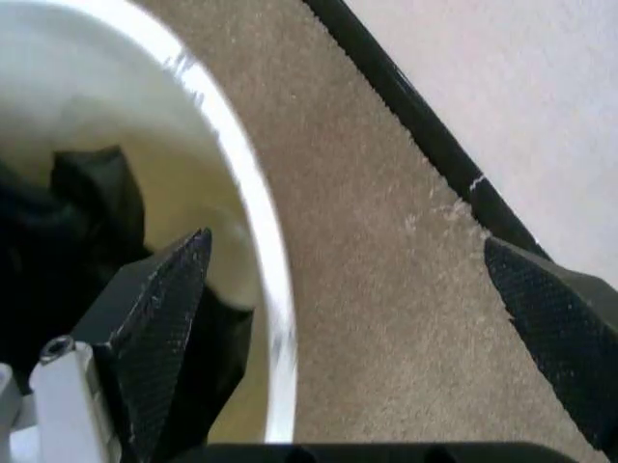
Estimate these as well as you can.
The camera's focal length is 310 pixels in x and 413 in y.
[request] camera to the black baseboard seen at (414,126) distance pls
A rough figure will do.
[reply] 38 centimeters
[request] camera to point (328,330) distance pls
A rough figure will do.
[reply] 39 centimeters
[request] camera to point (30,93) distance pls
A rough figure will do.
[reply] 17 centimeters
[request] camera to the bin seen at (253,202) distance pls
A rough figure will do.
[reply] 12 centimeters
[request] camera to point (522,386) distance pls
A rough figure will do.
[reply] 37 centimeters
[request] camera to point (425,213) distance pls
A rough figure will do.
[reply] 39 centimeters
